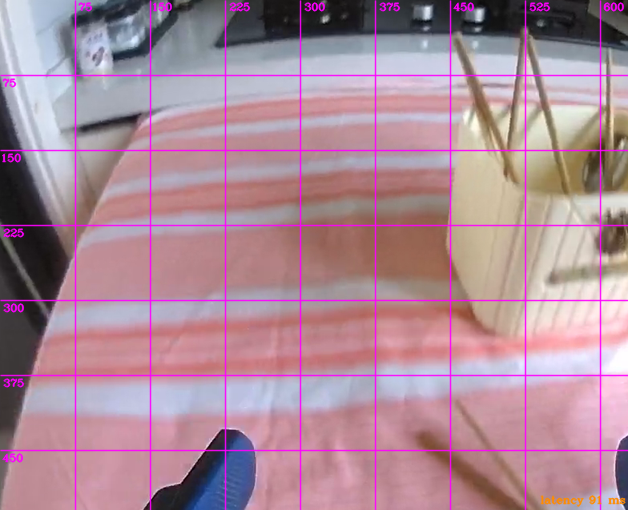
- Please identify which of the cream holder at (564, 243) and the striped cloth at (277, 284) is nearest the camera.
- the cream holder
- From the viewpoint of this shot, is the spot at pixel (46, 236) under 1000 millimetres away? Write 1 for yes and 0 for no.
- 1
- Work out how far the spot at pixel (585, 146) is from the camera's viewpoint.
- 365 millimetres
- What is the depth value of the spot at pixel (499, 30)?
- 725 millimetres
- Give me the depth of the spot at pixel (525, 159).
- 369 millimetres
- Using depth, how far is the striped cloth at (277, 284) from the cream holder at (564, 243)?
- 219 millimetres
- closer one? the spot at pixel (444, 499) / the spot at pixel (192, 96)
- the spot at pixel (444, 499)
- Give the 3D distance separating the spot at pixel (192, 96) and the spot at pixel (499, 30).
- 496 millimetres
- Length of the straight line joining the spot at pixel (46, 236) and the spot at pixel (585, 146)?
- 768 millimetres
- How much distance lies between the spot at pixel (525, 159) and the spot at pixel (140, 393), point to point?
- 344 millimetres
